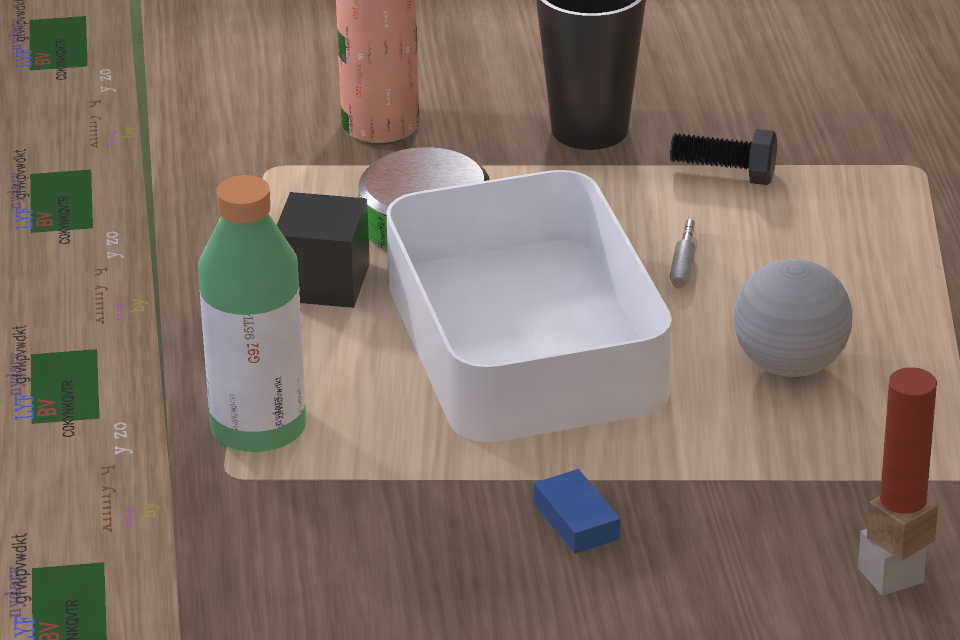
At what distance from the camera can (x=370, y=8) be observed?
2.100 metres

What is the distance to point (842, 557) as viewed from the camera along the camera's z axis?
1803mm

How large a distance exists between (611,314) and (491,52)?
336 mm

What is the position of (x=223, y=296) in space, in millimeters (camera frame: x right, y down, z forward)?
(-146, -13, 1828)

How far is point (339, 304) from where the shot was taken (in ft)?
6.588

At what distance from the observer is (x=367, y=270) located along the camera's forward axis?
6.698 ft

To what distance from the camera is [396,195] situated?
2.048m

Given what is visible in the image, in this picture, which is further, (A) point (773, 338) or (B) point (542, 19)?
(B) point (542, 19)

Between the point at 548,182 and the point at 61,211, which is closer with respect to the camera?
the point at 548,182

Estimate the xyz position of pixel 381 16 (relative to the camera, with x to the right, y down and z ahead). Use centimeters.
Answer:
(-6.5, -19.9, 210.3)

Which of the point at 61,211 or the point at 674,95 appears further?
the point at 61,211

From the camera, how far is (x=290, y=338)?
185.6cm

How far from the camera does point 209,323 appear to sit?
6.064 ft

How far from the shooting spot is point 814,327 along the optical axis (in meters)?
1.897

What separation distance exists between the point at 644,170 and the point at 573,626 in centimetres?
46.5

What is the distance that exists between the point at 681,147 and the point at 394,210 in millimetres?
223

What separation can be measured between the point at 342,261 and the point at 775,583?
0.370 metres
